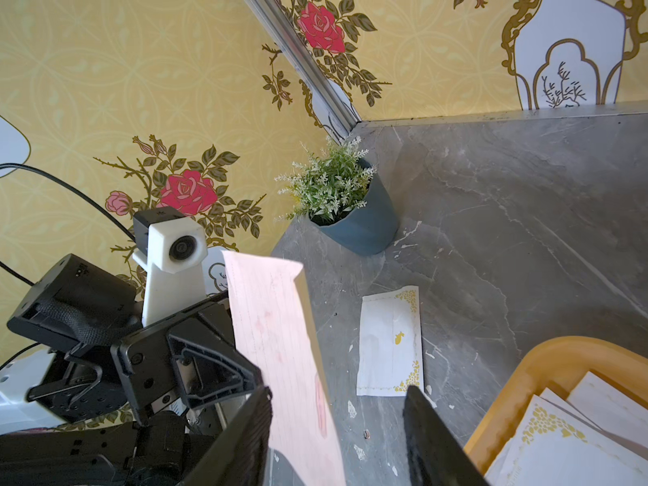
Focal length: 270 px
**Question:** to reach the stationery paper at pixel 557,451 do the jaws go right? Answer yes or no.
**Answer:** yes

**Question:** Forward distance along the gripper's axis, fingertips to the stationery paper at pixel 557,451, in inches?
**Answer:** 3.0 in

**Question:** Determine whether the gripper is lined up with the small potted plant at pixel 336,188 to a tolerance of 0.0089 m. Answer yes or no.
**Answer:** no

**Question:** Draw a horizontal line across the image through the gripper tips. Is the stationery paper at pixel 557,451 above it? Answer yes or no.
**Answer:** no

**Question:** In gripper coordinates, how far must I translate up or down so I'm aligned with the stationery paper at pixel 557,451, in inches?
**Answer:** 6.7 in down

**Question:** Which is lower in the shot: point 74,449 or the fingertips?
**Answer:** point 74,449

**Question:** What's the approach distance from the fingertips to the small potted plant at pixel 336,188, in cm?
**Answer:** 32.5 cm

